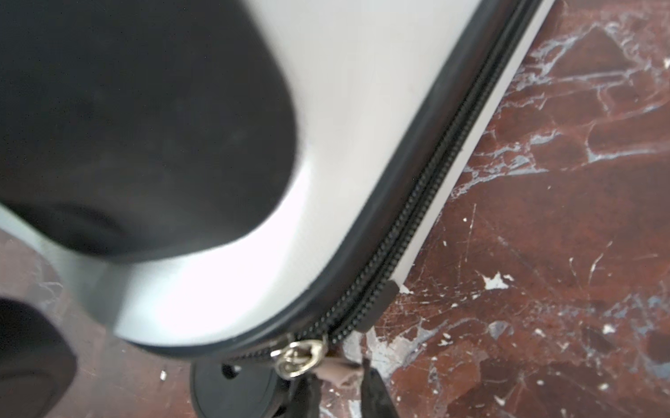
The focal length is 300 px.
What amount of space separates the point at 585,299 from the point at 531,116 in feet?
0.357

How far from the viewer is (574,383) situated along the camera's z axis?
144 mm

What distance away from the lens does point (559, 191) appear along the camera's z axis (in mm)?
175

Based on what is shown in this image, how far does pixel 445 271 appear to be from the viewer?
0.179m

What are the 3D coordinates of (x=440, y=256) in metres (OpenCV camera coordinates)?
(0.064, 0.027, 0.183)

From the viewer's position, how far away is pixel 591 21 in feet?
0.681

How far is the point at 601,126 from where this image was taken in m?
0.181

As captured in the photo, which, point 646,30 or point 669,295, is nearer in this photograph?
point 669,295

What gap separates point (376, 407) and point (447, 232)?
132 mm

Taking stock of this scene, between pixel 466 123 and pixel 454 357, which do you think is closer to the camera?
pixel 466 123

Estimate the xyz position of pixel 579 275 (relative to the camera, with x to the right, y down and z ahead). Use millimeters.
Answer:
(130, 33, 158)

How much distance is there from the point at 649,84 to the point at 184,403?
0.348 m

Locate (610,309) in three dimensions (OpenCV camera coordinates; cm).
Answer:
(13.8, 4.7, 14.9)

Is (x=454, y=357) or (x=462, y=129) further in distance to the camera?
(x=454, y=357)

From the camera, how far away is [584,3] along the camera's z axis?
214mm

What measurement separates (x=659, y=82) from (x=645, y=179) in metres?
0.063

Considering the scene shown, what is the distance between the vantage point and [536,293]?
0.161 m

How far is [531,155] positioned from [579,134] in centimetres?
3.0

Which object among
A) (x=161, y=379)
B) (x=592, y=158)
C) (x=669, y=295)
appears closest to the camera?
(x=669, y=295)

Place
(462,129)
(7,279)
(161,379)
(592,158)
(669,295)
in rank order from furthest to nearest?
(7,279), (161,379), (592,158), (669,295), (462,129)

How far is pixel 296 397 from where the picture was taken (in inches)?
3.05

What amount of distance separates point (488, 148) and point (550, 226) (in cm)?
5.9

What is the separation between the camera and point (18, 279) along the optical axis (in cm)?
29.5
